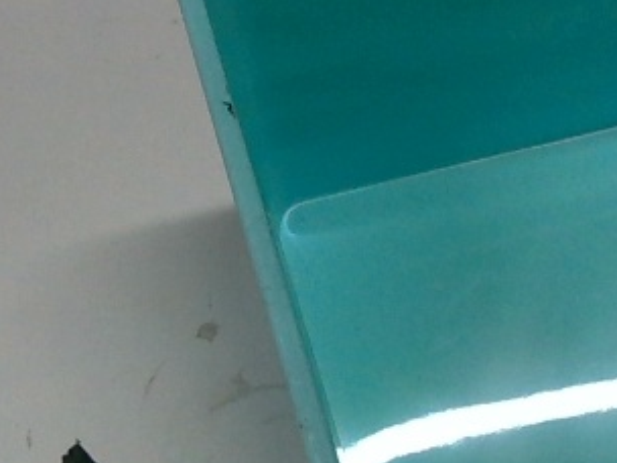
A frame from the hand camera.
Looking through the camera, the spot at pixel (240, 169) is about 0.134 m away.
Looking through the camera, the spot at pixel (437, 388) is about 0.205 m away.
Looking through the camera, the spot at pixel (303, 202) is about 0.223 m away.
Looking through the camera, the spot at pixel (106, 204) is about 0.235 m away.
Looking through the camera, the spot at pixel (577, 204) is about 0.225 m away.
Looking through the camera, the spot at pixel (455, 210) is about 0.224 m away.
